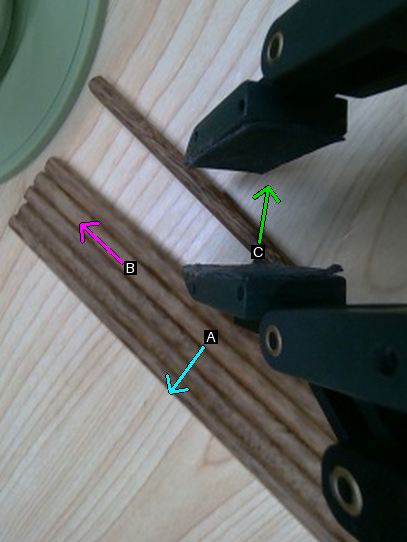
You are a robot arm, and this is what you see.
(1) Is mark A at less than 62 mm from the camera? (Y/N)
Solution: N
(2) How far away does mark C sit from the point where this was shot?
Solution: About 108 mm.
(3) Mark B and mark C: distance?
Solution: Just about 71 mm.
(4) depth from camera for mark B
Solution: That's 137 mm.
